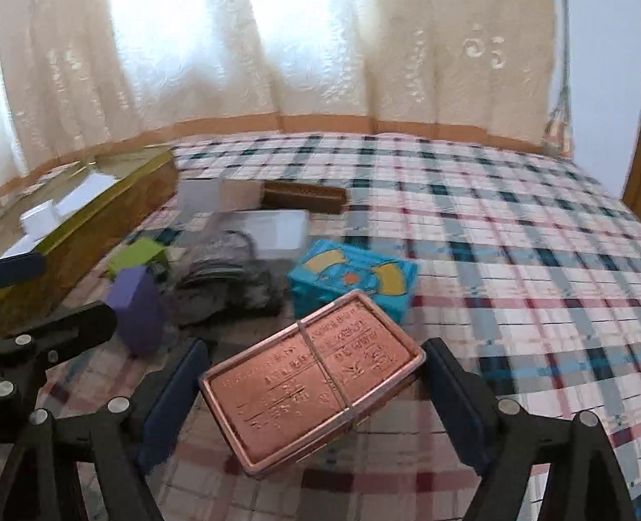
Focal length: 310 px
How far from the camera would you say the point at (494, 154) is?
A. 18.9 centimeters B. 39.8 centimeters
B
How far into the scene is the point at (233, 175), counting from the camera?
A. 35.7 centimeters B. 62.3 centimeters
A
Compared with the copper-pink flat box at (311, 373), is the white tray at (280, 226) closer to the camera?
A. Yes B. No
B
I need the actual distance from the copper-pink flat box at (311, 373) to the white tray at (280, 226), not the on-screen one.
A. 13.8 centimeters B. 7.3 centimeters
A
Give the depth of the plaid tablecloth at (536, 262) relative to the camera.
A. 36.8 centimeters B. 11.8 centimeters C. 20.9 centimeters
C
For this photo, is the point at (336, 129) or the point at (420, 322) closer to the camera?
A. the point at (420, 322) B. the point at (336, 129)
A
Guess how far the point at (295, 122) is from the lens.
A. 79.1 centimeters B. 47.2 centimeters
B
